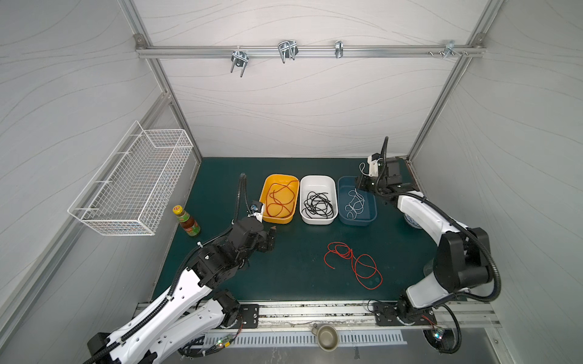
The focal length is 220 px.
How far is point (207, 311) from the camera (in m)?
0.603
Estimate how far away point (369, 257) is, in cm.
88.2
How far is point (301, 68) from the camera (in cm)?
88.1
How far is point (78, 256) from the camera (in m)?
0.591
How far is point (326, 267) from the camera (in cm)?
86.2
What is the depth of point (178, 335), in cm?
52.0
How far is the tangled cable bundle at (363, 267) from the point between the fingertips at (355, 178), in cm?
34.9
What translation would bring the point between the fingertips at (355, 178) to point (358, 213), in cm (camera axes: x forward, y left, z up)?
9.0, -3.5, -15.7
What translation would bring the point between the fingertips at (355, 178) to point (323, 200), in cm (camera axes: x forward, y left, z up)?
14.2, 11.6, -10.4
